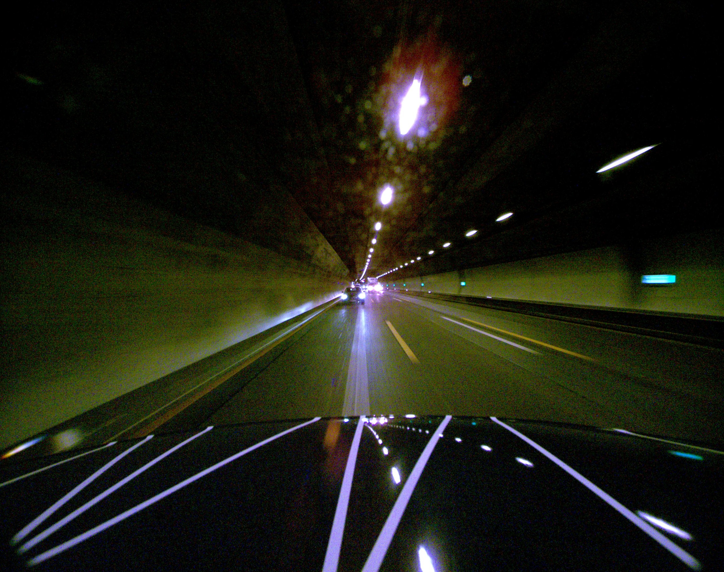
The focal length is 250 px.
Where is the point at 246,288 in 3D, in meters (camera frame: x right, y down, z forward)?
(-3.77, 0.00, 8.17)

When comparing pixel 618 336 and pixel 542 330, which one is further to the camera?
pixel 542 330

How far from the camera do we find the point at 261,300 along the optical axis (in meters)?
9.17

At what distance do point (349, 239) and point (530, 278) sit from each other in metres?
13.4

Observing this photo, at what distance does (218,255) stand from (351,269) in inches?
1961

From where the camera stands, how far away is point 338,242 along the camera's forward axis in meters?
19.4

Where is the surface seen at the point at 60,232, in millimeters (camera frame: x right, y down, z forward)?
(-3766, -702, 3162)

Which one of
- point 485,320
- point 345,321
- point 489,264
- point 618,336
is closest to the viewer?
point 618,336

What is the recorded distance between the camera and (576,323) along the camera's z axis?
28.1ft

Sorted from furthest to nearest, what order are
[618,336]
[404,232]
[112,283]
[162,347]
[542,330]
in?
[404,232], [542,330], [618,336], [162,347], [112,283]

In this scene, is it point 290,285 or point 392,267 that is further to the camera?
point 392,267

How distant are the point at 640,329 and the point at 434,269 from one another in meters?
34.5

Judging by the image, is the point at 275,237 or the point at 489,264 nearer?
the point at 275,237

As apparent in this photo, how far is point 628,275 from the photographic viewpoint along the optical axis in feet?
37.8

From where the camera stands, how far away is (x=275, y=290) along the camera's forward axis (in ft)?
35.9

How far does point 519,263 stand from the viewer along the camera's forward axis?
63.0ft

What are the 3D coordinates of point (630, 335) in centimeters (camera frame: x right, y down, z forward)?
(717, 125, 682)

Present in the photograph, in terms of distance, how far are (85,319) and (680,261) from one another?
55.5ft

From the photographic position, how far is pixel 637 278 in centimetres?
1112

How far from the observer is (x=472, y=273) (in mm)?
27567

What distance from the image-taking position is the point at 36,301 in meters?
2.94

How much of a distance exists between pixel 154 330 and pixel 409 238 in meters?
17.9

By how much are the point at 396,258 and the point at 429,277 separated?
1190cm
